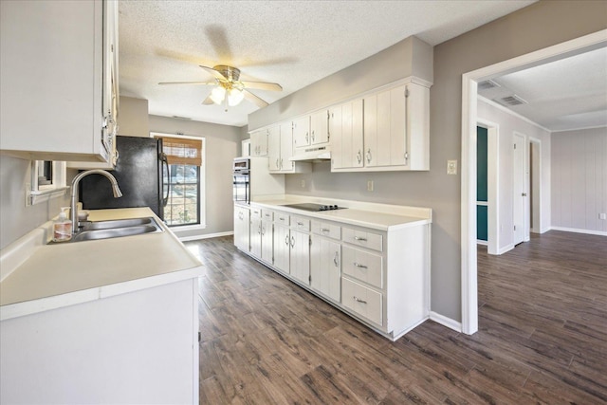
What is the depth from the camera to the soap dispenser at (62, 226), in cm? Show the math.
Edge pixels: (63, 207), (62, 241)
Actual span across the line of sight ≈ 19.4 cm
Span in pixels = sqrt((63 - 62)^2 + (241 - 207)^2) = 34 px
Focal length ≈ 270 px
Distance from the camera = focal length * actual span / span in pixels = 270 * 19.4 / 34 = 154.1 cm
